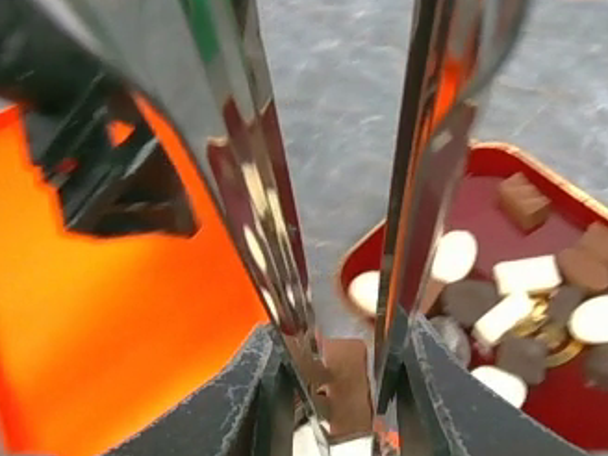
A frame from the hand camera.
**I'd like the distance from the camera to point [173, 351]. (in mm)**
482 millimeters

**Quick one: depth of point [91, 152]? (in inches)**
14.2 inches

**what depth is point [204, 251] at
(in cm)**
52.0 centimeters

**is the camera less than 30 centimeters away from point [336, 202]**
no

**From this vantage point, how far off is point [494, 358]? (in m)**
0.431 meters

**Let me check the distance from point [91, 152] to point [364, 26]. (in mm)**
326 millimeters

